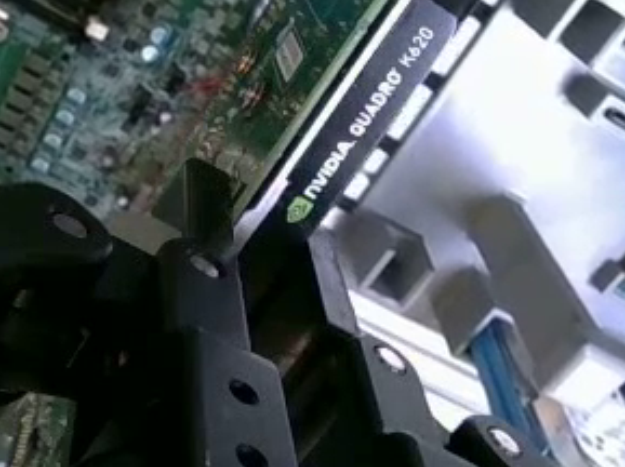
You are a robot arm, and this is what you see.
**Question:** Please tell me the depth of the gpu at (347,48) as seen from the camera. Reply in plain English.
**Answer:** From the lens, the gpu at (347,48) is about 0.127 m away.

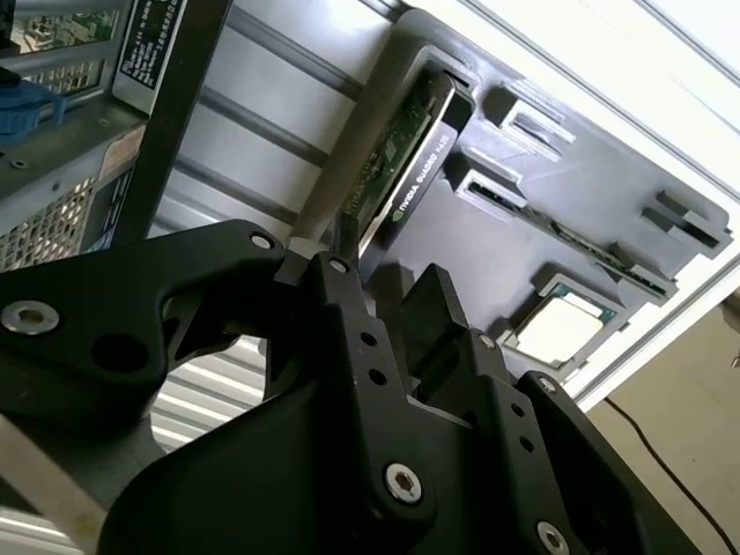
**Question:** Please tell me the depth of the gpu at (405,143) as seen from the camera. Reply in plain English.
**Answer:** From the lens, the gpu at (405,143) is about 0.168 m away.

